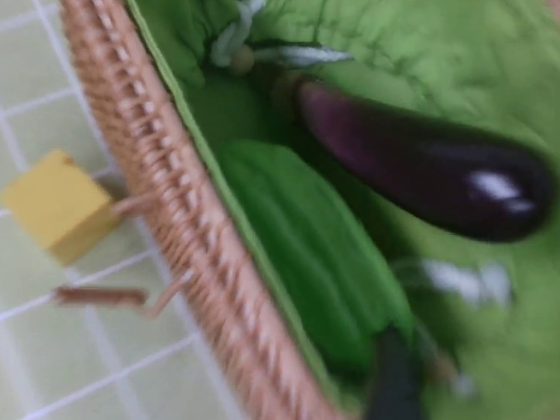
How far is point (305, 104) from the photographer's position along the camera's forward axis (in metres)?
0.307

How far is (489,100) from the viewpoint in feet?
0.958

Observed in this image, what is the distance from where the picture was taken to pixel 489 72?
28.5 cm

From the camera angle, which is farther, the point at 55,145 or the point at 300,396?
the point at 55,145

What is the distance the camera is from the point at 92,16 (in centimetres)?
23.2

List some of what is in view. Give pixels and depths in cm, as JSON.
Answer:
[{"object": "green bitter gourd", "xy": [315, 249], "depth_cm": 26.7}]

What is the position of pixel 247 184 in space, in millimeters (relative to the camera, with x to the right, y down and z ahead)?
(-13, -10, 270)

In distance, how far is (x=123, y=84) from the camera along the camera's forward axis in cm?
22.7

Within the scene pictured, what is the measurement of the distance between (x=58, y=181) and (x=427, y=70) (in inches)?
6.96

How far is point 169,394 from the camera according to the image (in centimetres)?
32.2

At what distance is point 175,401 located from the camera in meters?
0.322

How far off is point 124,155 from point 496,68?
0.156 metres

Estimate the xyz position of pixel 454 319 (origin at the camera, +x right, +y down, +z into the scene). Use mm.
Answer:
(79, 50, 307)

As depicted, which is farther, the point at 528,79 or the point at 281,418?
the point at 528,79

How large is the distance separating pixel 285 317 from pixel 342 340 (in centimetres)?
5.4

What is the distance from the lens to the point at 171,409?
0.321m

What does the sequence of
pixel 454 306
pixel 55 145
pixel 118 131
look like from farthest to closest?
pixel 55 145, pixel 454 306, pixel 118 131

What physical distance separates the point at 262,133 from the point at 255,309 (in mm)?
153
